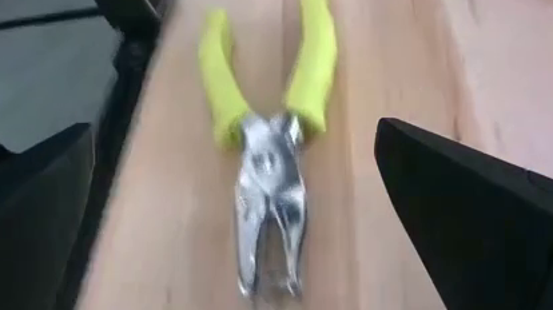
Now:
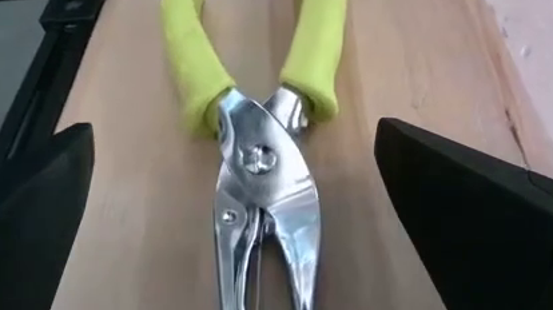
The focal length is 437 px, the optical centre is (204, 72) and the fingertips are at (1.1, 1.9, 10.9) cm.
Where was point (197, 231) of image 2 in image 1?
[224, 220]
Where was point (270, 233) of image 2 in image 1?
[272, 219]
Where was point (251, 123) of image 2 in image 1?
[261, 139]
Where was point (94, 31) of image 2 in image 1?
[150, 70]
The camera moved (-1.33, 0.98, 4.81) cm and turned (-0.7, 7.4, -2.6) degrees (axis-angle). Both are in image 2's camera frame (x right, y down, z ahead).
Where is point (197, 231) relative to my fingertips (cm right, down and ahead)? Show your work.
In image 1: (224, 220)
Lens distortion: small
With the camera's turn undone = (224, 220) rotated by (0.7, -7.4, 2.6) degrees = (161, 214)
Disparity in x = 161 - 197 = -36 px
Pixels from centre = 161 - 204 = -43 px
Depth = (focal length * move right - pixels from centre * move ahead) / disparity = (437 * (-1.33) - (-43) * 4.81) / (-36) = (-581.21 - (-206.83)) / (-36) = -374.38 / (-36) = 10.4 cm
Right of the camera = (x - centre x) * depth / focal length = (197 - 204) * 10.4 / 437 = -0.2 cm
Down from the camera = (y - centre y) * depth / focal length = (231 - 72) * 10.4 / 437 = 3.8 cm
From the fingertips = (right, down, depth) - fingertips = (-0.2, 3.8, 10.4) - (1.1, 1.9, 10.9) = (-1.3, 1.9, -0.5) cm
Between the fingers? maybe
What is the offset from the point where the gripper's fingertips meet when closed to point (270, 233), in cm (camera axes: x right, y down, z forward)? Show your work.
In image 1: (272, 219)
Lens distortion: small
With the camera's turn undone = (272, 219) rotated by (0.7, -7.4, 2.6) degrees = (208, 213)
Disparity in x = 208 - 270 = -62 px
Pixels from centre = 208 - 204 = 4 px
Depth = (focal length * move right - pixels from centre * move ahead) / disparity = (437 * (-1.33) - 4 * 4.81) / (-62) = (-581.21 - 19.24) / (-62) = -600.45 / (-62) = 9.7 cm
Right of the camera = (x - centre x) * depth / focal length = (270 - 204) * 9.7 / 437 = 1.5 cm
Down from the camera = (y - centre y) * depth / focal length = (233 - 72) * 9.7 / 437 = 3.6 cm
From the fingertips = (right, down, depth) - fingertips = (1.5, 3.6, 9.7) - (1.1, 1.9, 10.9) = (0.4, 1.7, -1.2) cm
Between the fingers? maybe
